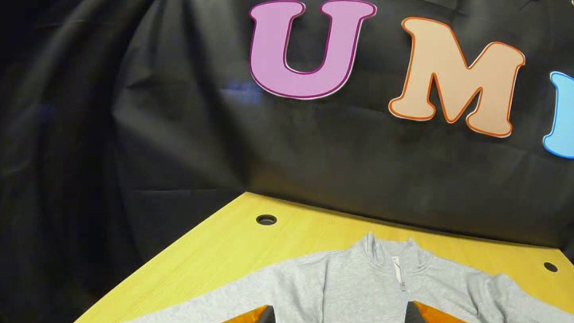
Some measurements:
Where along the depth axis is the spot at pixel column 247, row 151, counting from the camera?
71.0 centimeters.
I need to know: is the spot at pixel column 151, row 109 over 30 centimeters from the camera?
Yes.
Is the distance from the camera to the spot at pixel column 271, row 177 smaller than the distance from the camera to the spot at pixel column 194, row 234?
No.
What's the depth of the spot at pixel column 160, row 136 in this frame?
68.7 centimeters.
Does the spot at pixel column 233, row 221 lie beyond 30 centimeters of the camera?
Yes.
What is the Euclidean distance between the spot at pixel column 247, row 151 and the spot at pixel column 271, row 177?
10.5 centimeters.
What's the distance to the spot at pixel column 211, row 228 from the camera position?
54.9 centimeters.
